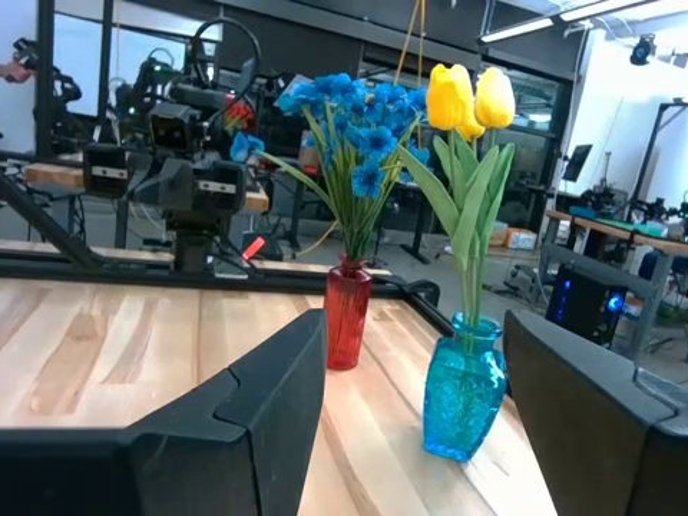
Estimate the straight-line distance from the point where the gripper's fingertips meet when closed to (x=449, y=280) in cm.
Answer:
412.0

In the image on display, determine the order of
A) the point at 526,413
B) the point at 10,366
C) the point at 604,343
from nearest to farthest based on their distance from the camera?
the point at 526,413
the point at 10,366
the point at 604,343

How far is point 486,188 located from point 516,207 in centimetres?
570.9

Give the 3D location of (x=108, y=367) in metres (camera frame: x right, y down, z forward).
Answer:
(-0.234, 0.109, 0.486)

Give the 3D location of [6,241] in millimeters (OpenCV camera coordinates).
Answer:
(-548, -27, 804)

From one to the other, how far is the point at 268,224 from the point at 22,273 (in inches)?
163.38

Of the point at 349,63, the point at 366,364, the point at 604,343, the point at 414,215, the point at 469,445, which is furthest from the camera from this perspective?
the point at 414,215

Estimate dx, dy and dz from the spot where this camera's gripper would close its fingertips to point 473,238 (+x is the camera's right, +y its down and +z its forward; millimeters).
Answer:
(90, -34, 278)

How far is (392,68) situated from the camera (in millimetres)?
4773

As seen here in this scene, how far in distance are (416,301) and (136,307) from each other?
435mm

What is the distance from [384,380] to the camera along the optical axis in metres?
0.546

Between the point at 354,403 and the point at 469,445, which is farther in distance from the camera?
the point at 354,403

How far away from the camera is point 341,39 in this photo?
179.86 inches

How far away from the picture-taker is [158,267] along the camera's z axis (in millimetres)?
766

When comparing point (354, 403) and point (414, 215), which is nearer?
point (354, 403)

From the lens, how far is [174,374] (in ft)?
1.614

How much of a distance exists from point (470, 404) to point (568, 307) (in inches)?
126.62

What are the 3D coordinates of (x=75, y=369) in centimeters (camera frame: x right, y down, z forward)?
(-25.9, 10.8, 47.5)

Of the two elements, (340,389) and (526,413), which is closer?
(526,413)

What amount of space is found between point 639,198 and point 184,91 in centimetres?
403.9

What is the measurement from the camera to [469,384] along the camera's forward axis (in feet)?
1.246

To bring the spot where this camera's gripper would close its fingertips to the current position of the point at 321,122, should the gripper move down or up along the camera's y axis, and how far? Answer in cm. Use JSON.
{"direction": "up", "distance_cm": 15.3}

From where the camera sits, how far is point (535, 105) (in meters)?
5.276

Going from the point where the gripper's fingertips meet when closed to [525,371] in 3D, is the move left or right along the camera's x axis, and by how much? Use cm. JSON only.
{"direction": "right", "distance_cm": 1.8}

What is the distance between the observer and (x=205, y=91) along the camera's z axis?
0.601 meters

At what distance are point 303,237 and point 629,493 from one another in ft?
15.001

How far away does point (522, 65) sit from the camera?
513.6 centimetres
